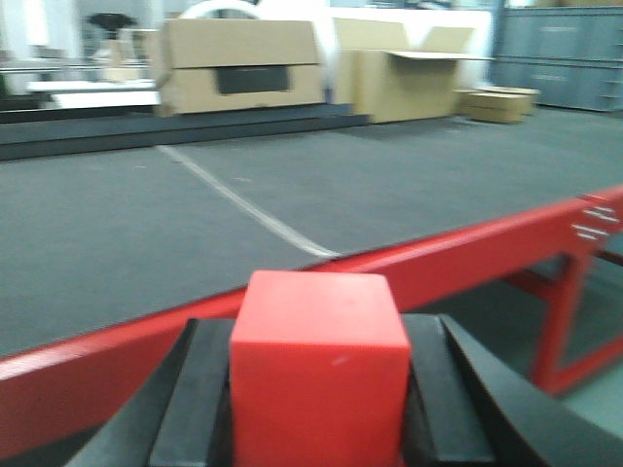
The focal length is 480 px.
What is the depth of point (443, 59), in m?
2.087
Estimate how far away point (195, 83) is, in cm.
165.0
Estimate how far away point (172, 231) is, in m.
0.806
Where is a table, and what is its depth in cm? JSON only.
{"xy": [467, 248], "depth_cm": 77.8}
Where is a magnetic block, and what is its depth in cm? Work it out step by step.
Location: (320, 376)
Opposite edges: (230, 368), (409, 368)
Size in pixels = 409 - 230 = 179 px
Real size: about 3.3 cm
Distance = focal length * real size / size in pixels = 480 * 3.3 / 179 = 8.8 cm
